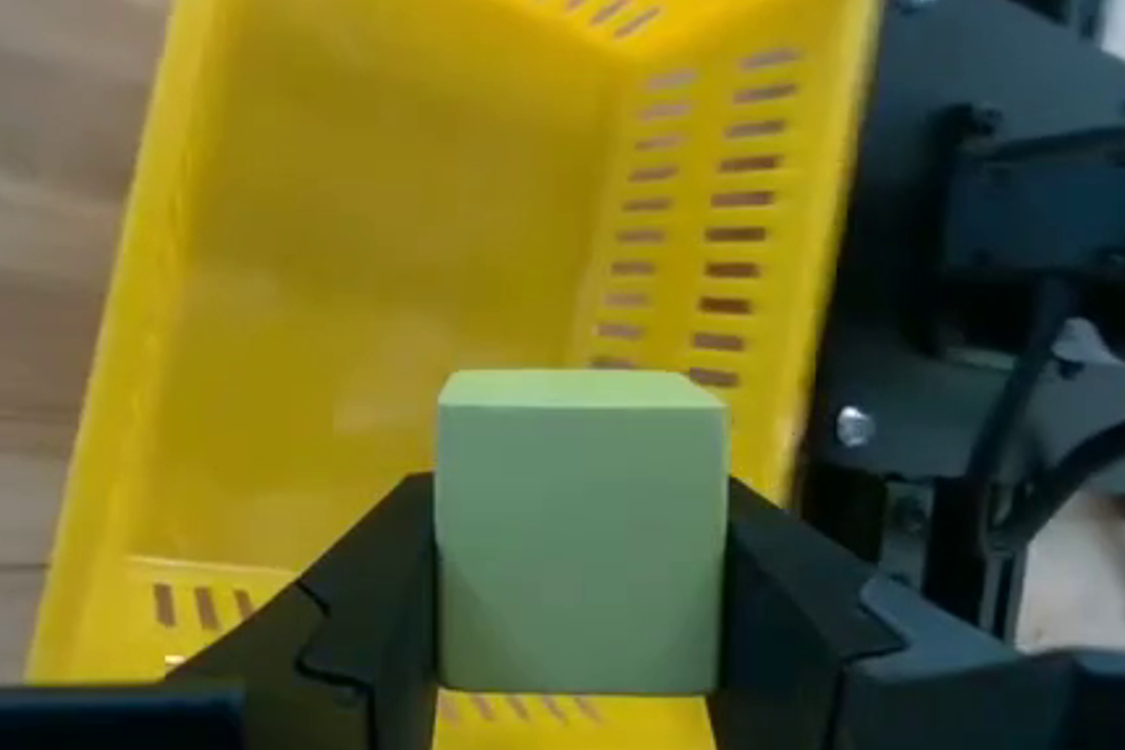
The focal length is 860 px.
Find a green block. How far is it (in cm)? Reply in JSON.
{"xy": [578, 452], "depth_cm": 8.5}
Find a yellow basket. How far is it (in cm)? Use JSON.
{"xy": [507, 103], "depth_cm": 18.5}
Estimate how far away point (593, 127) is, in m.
0.195
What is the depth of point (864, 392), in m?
0.212
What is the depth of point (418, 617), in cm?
8.0
